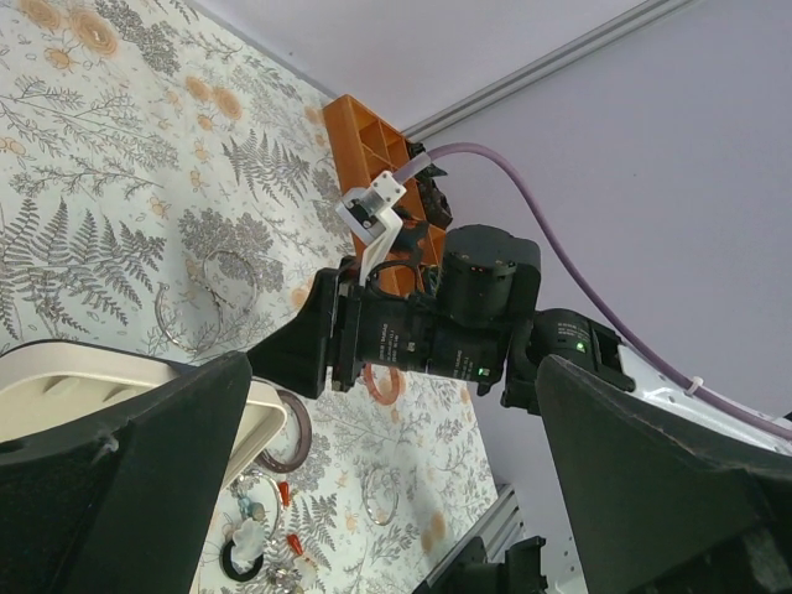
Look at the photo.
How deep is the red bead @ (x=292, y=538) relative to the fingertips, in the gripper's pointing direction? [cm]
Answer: 3.0
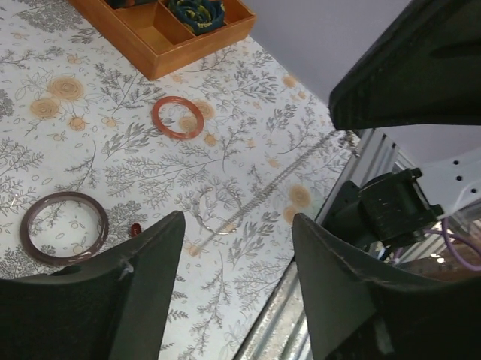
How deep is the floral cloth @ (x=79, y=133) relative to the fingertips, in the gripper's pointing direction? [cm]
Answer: 19.1
